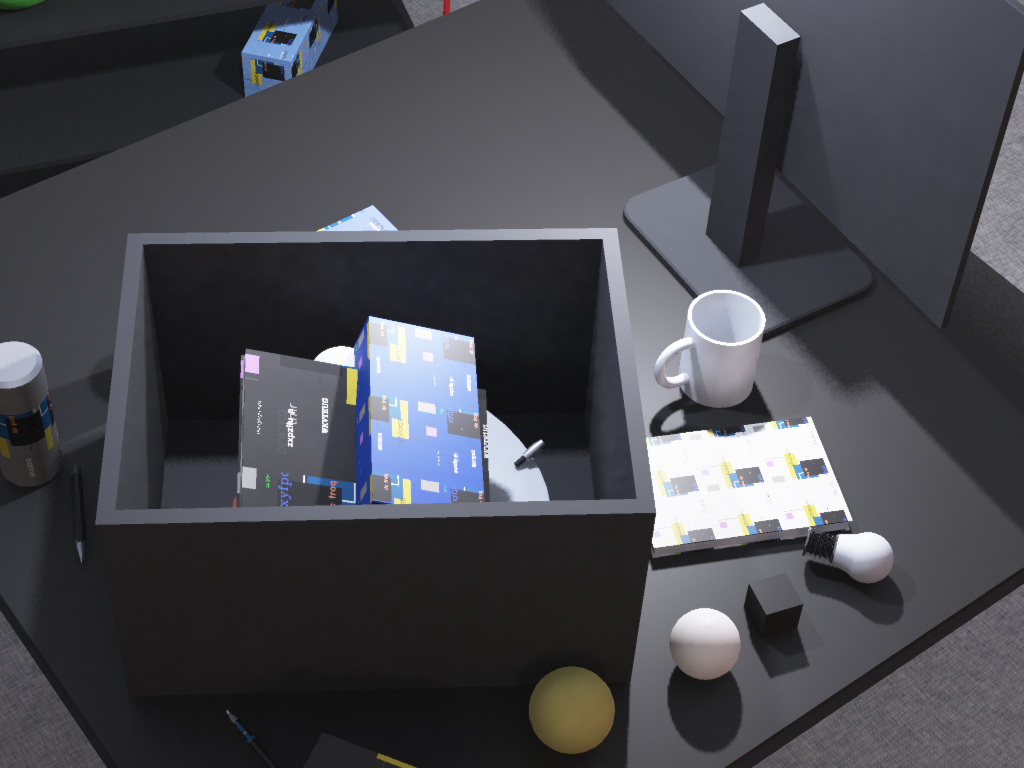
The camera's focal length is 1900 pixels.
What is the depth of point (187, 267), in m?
1.562
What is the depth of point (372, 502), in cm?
139.0
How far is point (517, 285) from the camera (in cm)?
159.9
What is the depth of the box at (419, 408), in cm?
148.3
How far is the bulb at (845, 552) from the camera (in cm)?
156.2
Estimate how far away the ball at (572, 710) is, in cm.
143.6
